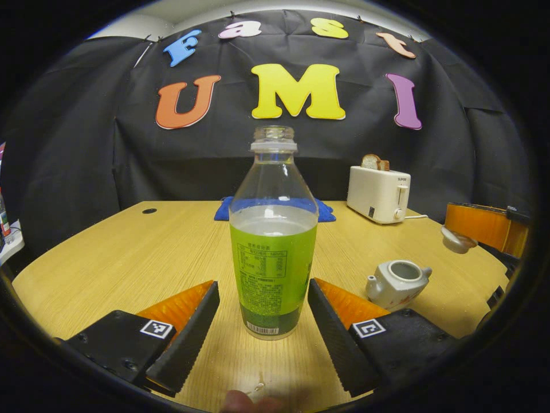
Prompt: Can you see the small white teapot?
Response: yes

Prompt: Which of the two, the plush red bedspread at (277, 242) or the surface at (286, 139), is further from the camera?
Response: I can't tell, because I don't see any plush red bedspread.

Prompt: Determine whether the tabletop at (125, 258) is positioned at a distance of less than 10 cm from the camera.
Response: no

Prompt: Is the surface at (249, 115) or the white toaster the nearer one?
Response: The white toaster is in front.

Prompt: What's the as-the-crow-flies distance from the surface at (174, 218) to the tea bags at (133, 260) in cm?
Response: The camera can't see the tea bags from here.

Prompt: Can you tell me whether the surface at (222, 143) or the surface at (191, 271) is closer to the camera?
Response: The surface at (191, 271) is the nearer one.

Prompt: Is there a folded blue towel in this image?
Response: yes

